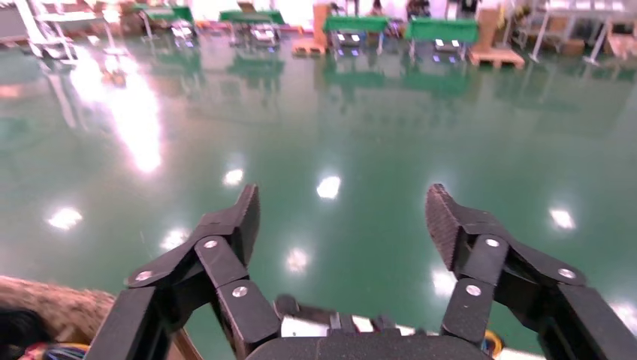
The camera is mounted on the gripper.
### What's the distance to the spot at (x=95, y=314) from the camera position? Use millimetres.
282

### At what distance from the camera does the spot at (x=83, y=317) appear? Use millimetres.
284

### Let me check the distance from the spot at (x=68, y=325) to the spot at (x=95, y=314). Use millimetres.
32

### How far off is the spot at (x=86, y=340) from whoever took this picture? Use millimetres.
285

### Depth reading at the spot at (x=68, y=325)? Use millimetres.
289

